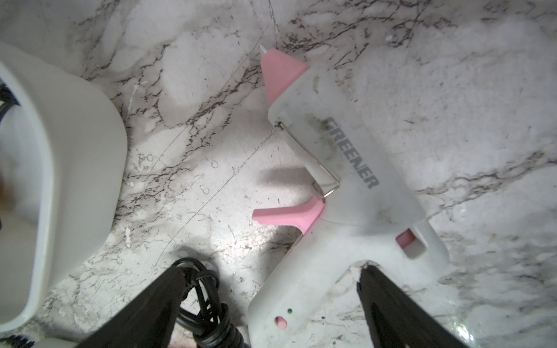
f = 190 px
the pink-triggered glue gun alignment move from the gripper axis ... Right: 2.0 inches / up: 0.5 inches
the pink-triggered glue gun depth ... 4.4 inches
